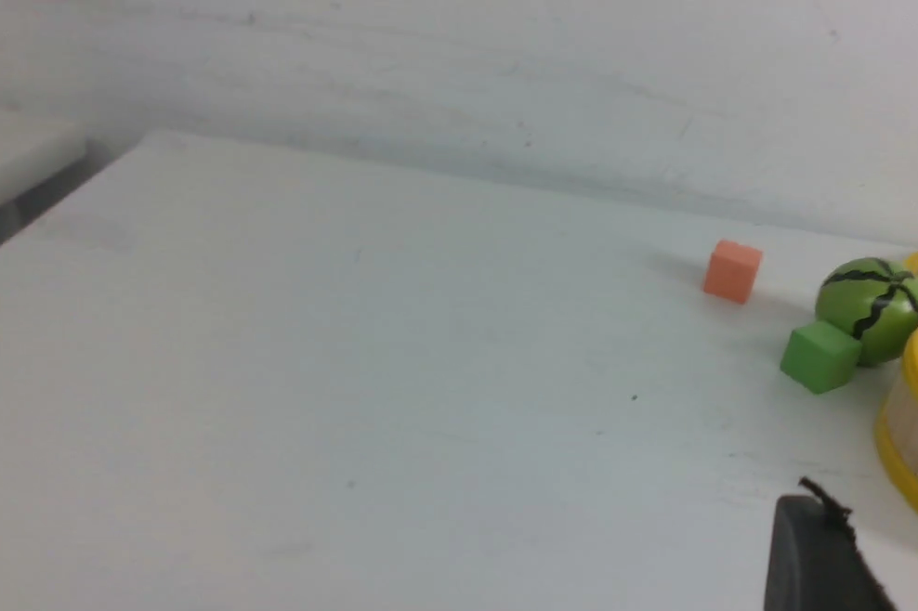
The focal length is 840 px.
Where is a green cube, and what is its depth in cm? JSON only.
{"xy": [821, 356], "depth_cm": 55.1}
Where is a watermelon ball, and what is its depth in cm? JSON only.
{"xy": [875, 300], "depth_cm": 56.6}
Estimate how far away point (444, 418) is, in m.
0.465
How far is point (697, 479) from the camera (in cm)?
45.9
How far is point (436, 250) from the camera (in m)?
0.644
